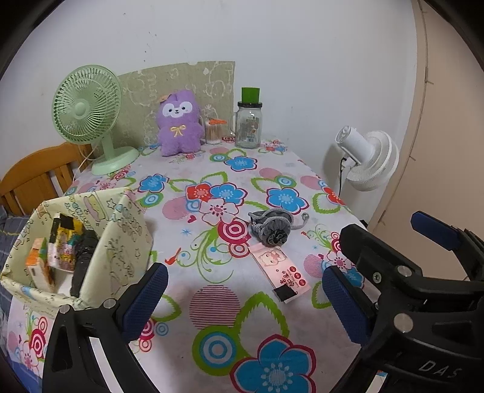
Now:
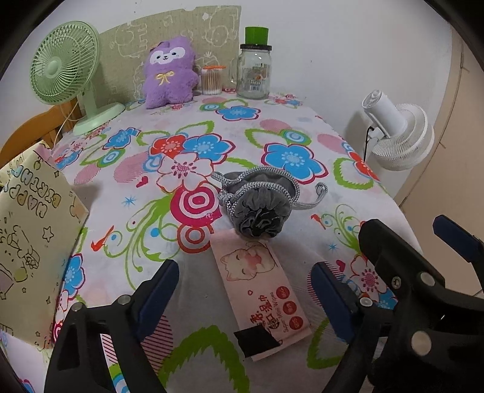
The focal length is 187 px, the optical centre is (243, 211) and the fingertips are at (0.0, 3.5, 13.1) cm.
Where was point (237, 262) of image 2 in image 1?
[267, 258]
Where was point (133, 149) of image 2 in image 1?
[170, 194]
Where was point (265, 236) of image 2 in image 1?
[279, 243]
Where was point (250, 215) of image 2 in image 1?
[272, 233]
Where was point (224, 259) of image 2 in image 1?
[260, 257]
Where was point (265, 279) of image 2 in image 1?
[283, 264]
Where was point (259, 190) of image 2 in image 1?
[275, 220]
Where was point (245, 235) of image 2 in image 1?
[269, 244]
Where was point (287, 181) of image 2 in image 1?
[287, 214]
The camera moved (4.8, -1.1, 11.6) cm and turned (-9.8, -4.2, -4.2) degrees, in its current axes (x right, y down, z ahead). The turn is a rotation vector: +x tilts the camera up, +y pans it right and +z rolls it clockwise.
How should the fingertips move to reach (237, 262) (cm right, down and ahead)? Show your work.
In image 1: (267, 258)
Lens distortion: small
With the camera's turn undone = (267, 258) rotated by (9.8, 4.2, 4.2) degrees = (278, 228)
Parallax in x = 278 - 237 = 41 px
Pixels from centre = 278 - 243 = 35 px
Depth = (focal length * move right - pixels from centre * move ahead) / parallax = (187 * 4.8 - 35 * 11.6) / 41 = (897.6 - 406) / 41 = 491.6 / 41 = 12.0 cm
Right of the camera = (x - centre x) * depth / focal length = (237 - 243) * 12.0 / 187 = -0.4 cm
Down from the camera = (y - centre y) * depth / focal length = (262 - 211) * 12.0 / 187 = 3.3 cm
Offset = (right, down, depth) - fingertips = (-0.4, 3.3, 12.0) - (0.0, 3.5, 13.1) = (-0.4, -0.2, -1.1) cm
Would the fingertips close on that exact spot? yes
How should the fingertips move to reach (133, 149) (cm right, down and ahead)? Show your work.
In image 1: (170, 194)
Lens distortion: too large to triangulate
Estimated depth ~ 22.8 cm
Right of the camera ~ -16.2 cm
Down from the camera ~ -9.0 cm
Offset = (right, down, depth) - fingertips = (-16.2, -9.0, 22.8) - (0.0, 3.5, 13.1) = (-16.2, -12.5, 9.7) cm
Would the fingertips close on that exact spot? no
